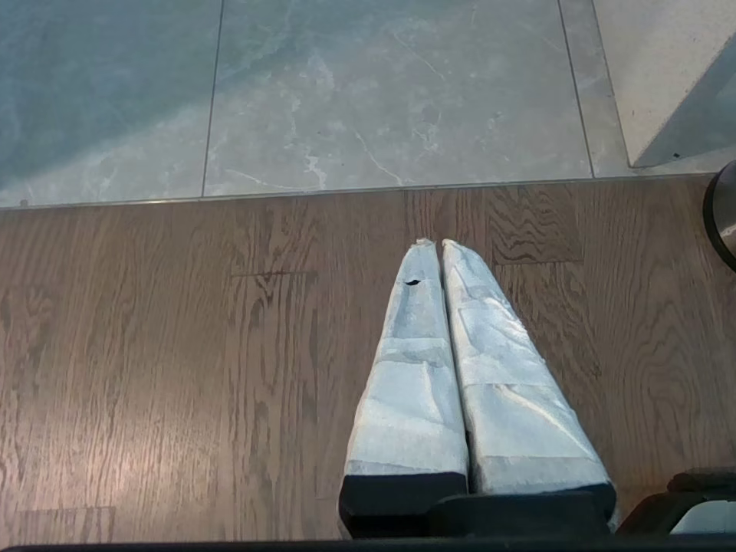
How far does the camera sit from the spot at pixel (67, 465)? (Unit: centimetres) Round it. 68 centimetres
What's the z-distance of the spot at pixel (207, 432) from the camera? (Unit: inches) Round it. 27 inches
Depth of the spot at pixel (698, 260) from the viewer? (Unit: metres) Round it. 0.72 metres
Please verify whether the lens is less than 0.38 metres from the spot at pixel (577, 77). no
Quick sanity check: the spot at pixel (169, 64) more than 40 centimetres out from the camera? yes
